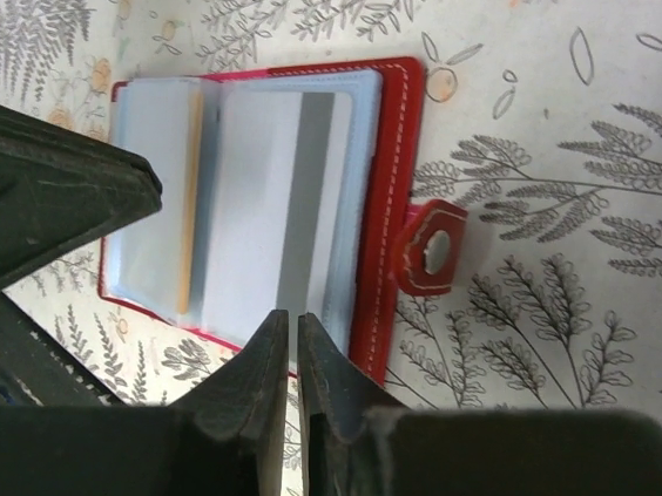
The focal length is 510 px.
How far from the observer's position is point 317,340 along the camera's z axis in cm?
11.9

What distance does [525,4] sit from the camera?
130mm

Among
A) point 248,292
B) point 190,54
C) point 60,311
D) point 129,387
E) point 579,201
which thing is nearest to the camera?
point 579,201

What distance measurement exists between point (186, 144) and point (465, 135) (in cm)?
9.9

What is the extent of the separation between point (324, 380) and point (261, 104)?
0.357ft

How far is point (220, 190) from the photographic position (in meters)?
0.18

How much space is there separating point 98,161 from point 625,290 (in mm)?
131

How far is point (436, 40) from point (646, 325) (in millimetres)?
90

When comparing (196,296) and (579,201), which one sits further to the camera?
(196,296)

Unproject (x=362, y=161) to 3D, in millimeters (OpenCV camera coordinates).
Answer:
(9, -25, 147)

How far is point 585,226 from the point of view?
0.12 metres

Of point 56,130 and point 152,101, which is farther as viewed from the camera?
point 152,101

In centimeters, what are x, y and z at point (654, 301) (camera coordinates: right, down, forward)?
(7.1, 1.2, 11.6)

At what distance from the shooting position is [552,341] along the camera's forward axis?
0.13 meters

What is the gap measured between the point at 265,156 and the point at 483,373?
0.312 ft

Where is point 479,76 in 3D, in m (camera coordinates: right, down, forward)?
(0.039, -0.045, 0.137)

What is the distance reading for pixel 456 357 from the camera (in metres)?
0.14

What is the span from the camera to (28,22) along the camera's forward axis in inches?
11.72

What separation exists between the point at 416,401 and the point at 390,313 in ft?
0.09

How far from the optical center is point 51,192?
126 mm

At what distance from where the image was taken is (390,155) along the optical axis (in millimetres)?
147

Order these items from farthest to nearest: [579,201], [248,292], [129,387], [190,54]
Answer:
[129,387] → [190,54] → [248,292] → [579,201]

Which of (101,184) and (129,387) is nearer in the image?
(101,184)
